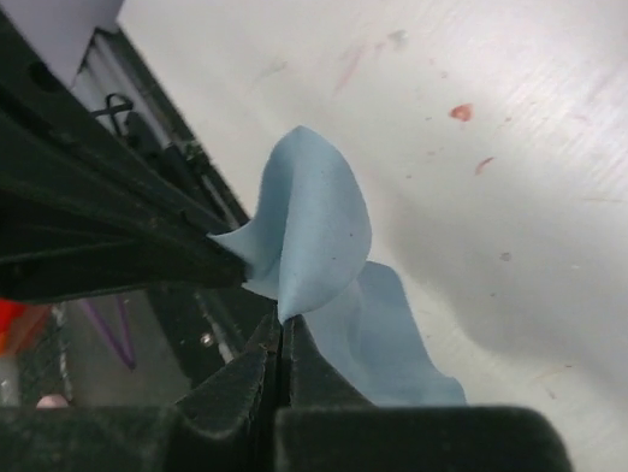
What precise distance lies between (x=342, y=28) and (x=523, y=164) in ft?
0.558

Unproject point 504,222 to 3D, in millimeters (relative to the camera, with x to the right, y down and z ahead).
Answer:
(99, -7, 248)

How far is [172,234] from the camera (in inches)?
5.53

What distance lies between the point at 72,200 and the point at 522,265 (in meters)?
0.206

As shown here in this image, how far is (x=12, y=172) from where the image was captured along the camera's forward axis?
0.371 feet

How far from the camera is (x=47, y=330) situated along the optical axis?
2.042ft

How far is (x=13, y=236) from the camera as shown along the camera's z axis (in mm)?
142

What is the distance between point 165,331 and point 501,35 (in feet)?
1.178

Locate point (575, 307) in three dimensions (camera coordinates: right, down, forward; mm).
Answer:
(122, 34, 220)

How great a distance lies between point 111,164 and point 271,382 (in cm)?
8.2

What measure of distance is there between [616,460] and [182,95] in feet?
1.462

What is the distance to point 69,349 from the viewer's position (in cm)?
57.6

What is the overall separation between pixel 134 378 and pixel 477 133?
392mm

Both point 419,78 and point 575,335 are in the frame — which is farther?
point 419,78

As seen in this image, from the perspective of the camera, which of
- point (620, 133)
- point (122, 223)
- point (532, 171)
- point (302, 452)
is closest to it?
point (302, 452)

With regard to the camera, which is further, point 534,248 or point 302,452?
point 534,248

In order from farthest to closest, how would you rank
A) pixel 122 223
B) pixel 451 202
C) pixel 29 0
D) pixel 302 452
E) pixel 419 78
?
pixel 29 0 → pixel 419 78 → pixel 451 202 → pixel 122 223 → pixel 302 452

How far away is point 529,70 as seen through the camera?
9.81 inches

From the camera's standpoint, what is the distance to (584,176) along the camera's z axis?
22.6 cm

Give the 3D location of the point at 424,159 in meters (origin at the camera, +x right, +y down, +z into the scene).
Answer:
(0.065, -0.045, 0.284)

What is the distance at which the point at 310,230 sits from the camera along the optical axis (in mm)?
137

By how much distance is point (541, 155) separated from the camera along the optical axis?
24.0 centimetres
